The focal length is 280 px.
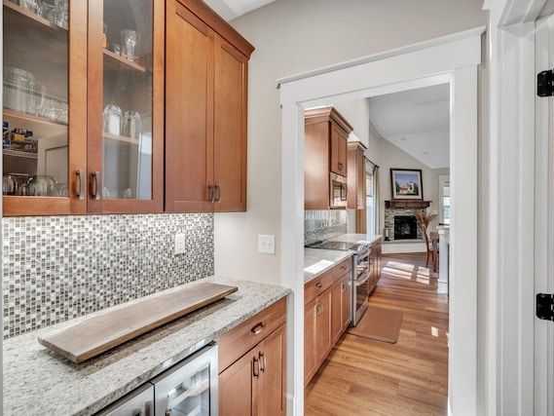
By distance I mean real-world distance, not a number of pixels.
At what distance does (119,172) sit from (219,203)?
23.5 inches

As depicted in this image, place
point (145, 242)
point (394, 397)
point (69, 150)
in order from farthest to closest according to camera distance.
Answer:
point (394, 397) > point (145, 242) > point (69, 150)

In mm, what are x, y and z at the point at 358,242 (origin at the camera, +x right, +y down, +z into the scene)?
(1171, 488, 4085)

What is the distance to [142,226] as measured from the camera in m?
1.60

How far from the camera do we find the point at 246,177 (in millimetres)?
1924

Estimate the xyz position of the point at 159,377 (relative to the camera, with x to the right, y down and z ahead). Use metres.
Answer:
(-0.39, 0.57, 0.95)

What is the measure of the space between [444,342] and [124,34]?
375cm

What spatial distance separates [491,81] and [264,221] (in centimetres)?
134

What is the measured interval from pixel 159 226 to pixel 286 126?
0.99 m

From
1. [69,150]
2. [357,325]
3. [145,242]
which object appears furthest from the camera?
[357,325]

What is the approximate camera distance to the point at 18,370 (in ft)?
2.88

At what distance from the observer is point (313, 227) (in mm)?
3897

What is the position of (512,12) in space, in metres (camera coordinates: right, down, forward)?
(0.86, -0.72, 1.05)

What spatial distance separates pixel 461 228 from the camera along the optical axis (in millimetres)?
1319

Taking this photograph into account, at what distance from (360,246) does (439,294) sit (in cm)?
205

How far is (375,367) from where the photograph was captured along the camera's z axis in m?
2.56

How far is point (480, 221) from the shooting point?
4.27ft

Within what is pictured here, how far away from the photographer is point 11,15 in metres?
0.91

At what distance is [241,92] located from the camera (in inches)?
74.4

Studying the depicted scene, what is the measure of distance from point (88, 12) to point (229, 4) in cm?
106

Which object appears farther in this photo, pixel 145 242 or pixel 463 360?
pixel 145 242

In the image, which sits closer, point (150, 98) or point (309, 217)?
point (150, 98)

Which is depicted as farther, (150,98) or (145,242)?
(145,242)
